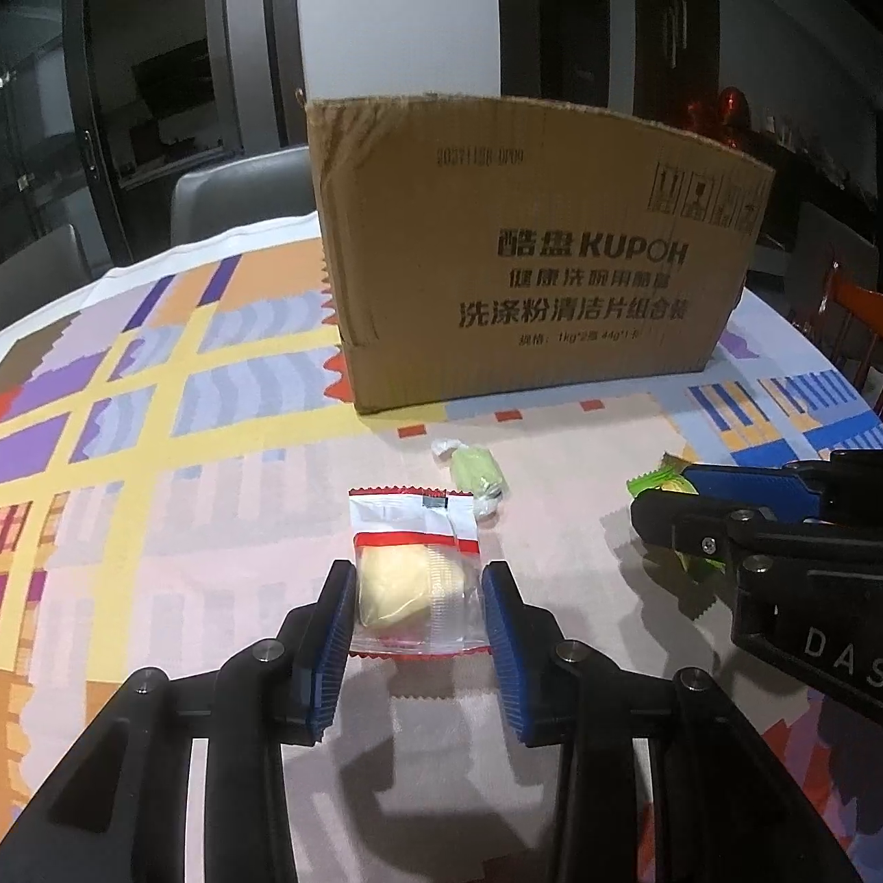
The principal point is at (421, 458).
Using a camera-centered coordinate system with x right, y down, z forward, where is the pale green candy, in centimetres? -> [2.3, 0.2, 17.3]
